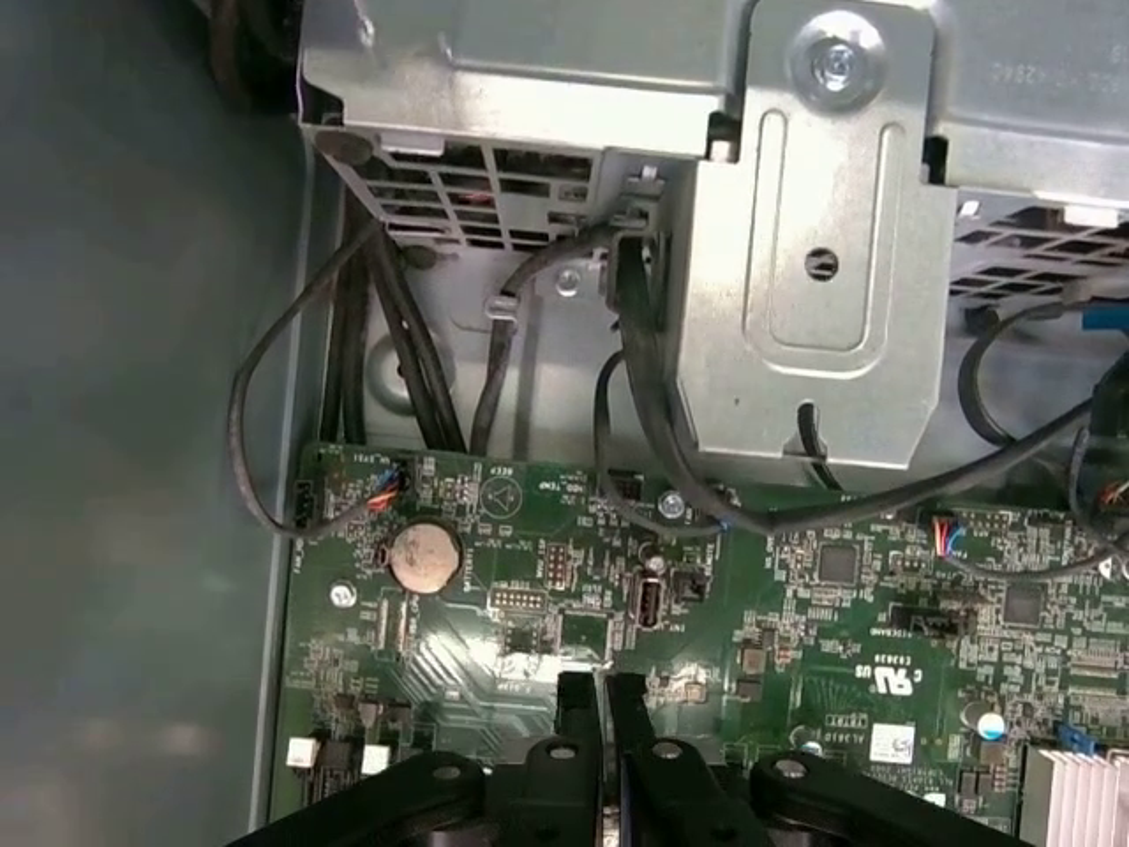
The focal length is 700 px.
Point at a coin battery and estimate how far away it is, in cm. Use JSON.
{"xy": [424, 556], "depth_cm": 20.1}
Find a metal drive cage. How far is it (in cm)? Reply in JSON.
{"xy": [821, 265], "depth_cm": 12.7}
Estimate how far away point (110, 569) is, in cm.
12.4
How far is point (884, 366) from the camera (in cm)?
12.6
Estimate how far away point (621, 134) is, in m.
0.13
